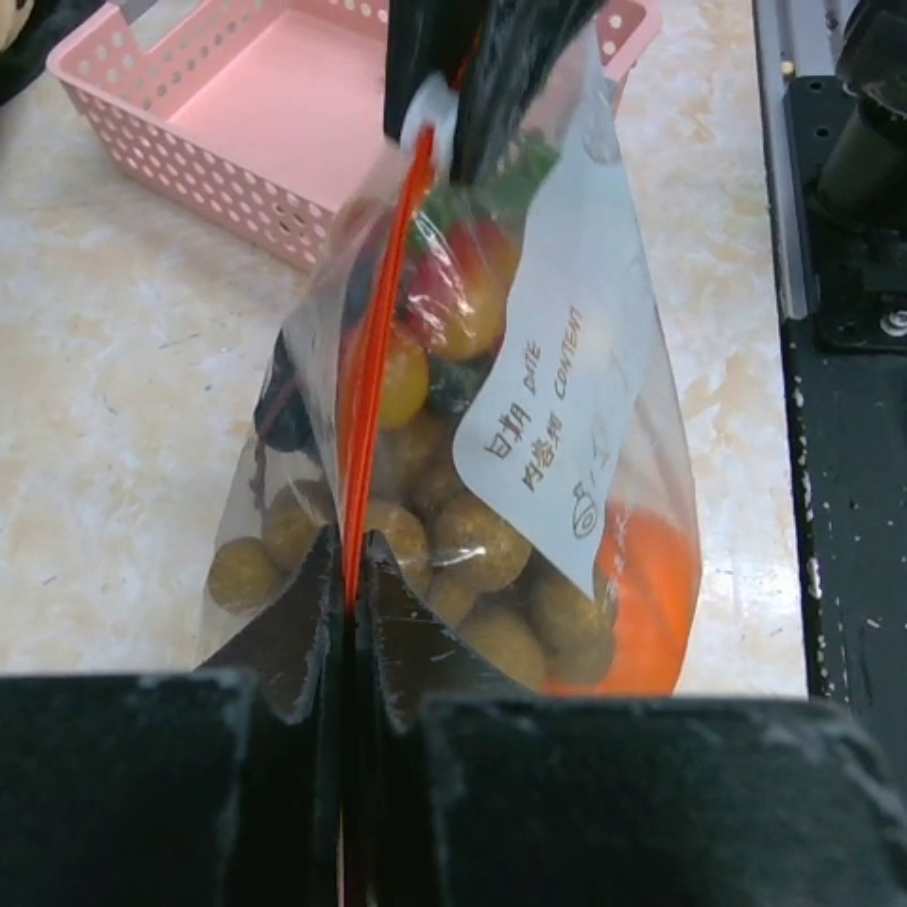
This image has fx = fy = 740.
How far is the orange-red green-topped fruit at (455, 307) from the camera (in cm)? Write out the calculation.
Actual size ≈ 2.9 cm
Opposite edges: (444, 358), (475, 222)
Apparent size = sqrt((475 - 444)^2 + (358 - 222)^2) = 139 px
Depth = focal length * actual size / apparent size = 740 * 2.9 / 139 = 15.4 cm
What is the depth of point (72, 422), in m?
0.42
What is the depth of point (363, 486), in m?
0.12
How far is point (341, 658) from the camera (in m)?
0.09
